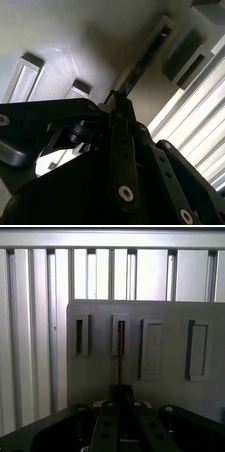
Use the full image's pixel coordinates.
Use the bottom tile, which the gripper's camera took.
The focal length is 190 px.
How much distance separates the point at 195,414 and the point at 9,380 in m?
0.178

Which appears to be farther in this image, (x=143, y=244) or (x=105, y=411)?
(x=143, y=244)

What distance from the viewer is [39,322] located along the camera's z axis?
0.612 ft

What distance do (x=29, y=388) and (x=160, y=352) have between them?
14.2cm

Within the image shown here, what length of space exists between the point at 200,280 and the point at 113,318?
3.77 inches

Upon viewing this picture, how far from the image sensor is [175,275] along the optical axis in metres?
0.185

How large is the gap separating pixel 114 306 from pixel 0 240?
12.9 centimetres

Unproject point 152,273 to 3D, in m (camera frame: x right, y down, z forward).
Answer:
(0.039, -0.065, 0.184)

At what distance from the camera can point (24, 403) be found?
0.194 metres

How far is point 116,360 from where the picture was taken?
0.181 metres

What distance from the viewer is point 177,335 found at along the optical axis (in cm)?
18.1

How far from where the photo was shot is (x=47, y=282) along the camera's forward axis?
0.599 ft

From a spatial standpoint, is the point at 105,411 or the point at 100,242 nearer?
the point at 105,411

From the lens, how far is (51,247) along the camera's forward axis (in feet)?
0.588

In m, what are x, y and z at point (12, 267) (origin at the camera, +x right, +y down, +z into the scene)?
(-0.101, -0.073, 0.182)

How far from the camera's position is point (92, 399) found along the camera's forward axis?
0.186 meters

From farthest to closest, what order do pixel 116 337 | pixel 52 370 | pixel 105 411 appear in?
pixel 52 370, pixel 116 337, pixel 105 411

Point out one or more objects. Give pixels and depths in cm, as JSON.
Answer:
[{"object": "grey plastic holder tray", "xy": [95, 372], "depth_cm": 18.3}]
